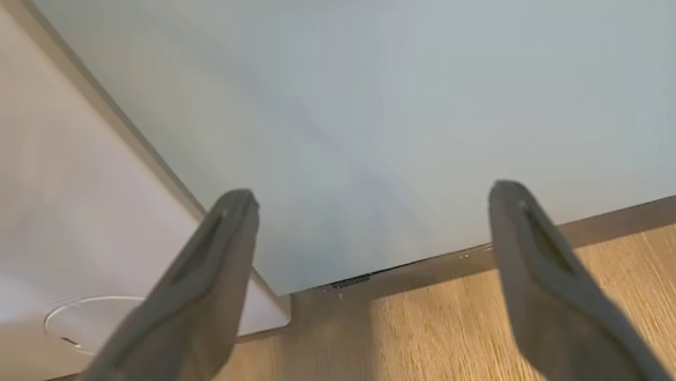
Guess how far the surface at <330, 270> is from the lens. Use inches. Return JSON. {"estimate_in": 16.0}
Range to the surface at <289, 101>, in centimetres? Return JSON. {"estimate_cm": 27.0}
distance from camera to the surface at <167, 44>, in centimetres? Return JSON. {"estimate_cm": 23.7}
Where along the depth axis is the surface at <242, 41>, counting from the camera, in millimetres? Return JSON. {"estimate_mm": 238}
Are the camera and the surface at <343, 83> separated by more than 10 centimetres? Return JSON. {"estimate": true}
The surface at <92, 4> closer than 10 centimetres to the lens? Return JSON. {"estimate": false}
